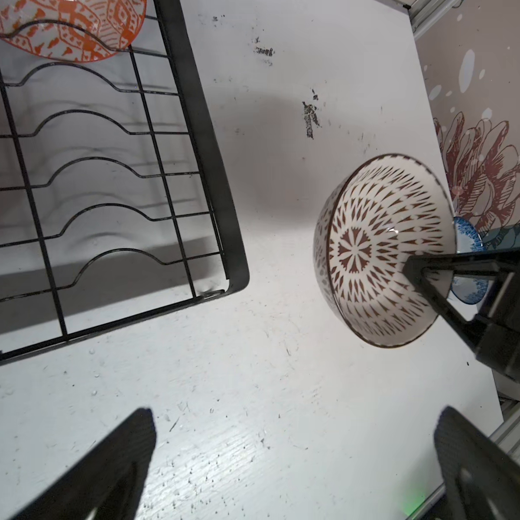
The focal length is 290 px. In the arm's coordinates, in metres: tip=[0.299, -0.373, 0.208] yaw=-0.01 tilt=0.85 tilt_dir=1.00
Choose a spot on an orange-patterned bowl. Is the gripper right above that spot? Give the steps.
Orange-patterned bowl: pixel (114, 18)
Spot straight below the gripper: (174, 361)
Gap right in the picture ~ -0.076 m
Gap up in the picture ~ 0.260 m
Picture right, in the arm's axes = (cos(yaw), sin(yaw)) = (cos(-0.01), sin(-0.01)) = (1.000, -0.010)
Picture up, in the arm's axes = (-sin(yaw), cos(yaw)) = (0.010, 1.000)
Move = gap right * picture right + gap up * picture up = -0.076 * (1.000, -0.010) + 0.260 * (0.010, 1.000) = (-0.073, 0.261) m
Goal = tip + move = (0.299, -0.373) + (-0.073, 0.261) = (0.226, -0.112) m
Length of the move = sqrt((-0.073)**2 + 0.261**2) = 0.271 m
Lined up (within 0.02 m)? 0.271 >= 0.02, so no
